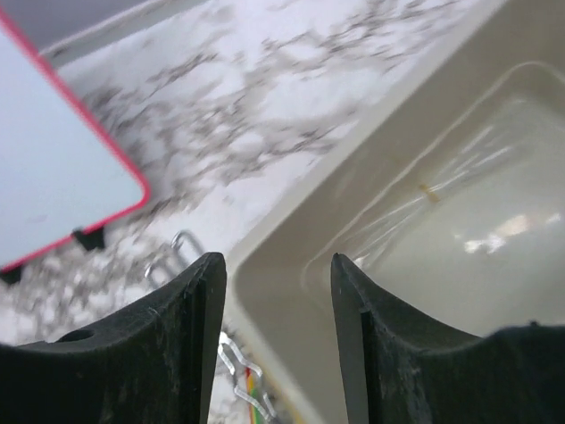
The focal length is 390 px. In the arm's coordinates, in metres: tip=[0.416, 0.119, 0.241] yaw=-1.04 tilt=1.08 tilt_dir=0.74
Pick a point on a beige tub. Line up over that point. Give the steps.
Beige tub: at (486, 194)
Spot straight below the gripper: (377, 270)
Gap right in the image ≈ 0.094 m
Gap up in the image ≈ 0.061 m
Image right, in the arm's axes = (cos(yaw), sin(yaw)) = (cos(-1.04), sin(-1.04)) = (0.506, -0.862)
Image up, in the arm's axes = (-sin(yaw), cos(yaw)) = (0.862, 0.506)
Move = gap right * image right + gap up * image up = 0.094 * (0.506, -0.862) + 0.061 * (0.862, 0.506) = (0.100, -0.050) m
Goal = tip + move = (0.416, 0.119) + (0.100, -0.050) = (0.516, 0.069) m
Distance to move = sqrt(0.100^2 + (-0.050)^2) = 0.112 m
Lined up before moving (within 0.02 m)? 0.112 >= 0.02, so no
